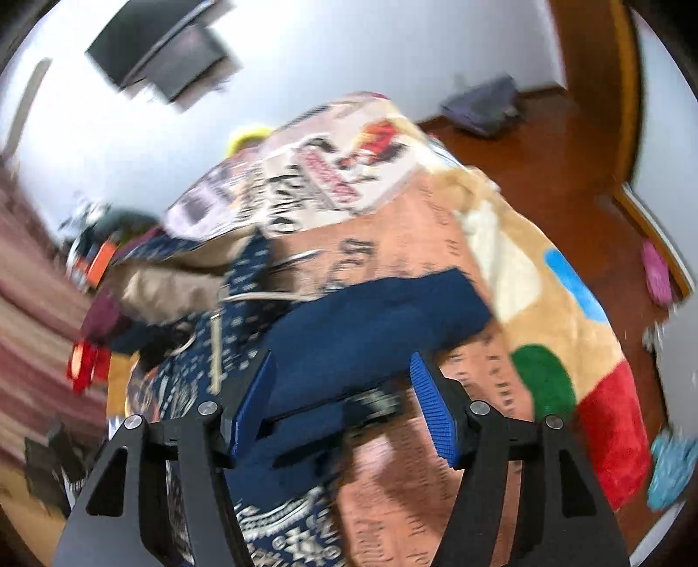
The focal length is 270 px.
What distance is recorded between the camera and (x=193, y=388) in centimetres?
34.6

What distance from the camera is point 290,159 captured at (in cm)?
60.6

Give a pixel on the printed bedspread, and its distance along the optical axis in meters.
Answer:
[419, 244], 0.265 meters

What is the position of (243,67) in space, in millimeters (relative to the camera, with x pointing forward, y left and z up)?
(931, 481, 1094)

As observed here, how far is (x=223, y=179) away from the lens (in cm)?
70.0

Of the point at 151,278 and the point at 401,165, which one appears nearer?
the point at 151,278

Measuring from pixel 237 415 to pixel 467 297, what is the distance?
186mm

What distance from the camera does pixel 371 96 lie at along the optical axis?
0.606 m

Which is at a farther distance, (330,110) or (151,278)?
(330,110)

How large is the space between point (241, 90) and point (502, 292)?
1.459 metres

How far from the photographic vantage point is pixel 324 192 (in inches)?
19.52

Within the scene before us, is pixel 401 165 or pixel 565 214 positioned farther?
pixel 565 214

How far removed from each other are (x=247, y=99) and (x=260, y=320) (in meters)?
1.333

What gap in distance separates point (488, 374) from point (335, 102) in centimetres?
76.0

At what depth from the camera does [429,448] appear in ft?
0.484

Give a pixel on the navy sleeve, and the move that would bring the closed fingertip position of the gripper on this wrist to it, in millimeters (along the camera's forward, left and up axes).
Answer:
[384,313], offset (74, -32, 17)

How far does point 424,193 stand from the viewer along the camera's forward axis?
1.047ft

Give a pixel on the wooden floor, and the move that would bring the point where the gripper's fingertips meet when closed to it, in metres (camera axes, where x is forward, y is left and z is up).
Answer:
(545, 148), offset (0.746, -0.981, 0.704)

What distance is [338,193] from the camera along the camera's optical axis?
47.9 centimetres

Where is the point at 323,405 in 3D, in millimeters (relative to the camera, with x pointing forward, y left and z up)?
(177, 12, -82)
